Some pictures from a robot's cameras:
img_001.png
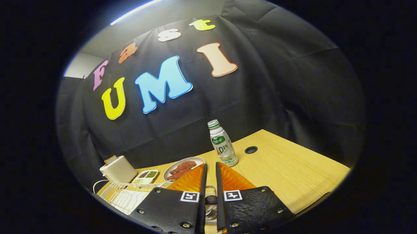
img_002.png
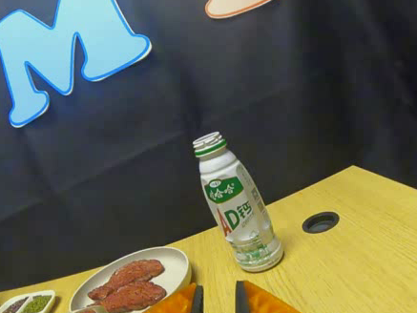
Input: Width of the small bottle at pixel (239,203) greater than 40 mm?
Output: Yep.
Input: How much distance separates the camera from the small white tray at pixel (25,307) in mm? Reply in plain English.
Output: The small white tray at pixel (25,307) lies at roughly 437 mm from the camera.
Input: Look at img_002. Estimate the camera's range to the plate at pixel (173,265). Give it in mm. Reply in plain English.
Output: The distance from the camera to the plate at pixel (173,265) comes out to 455 mm.
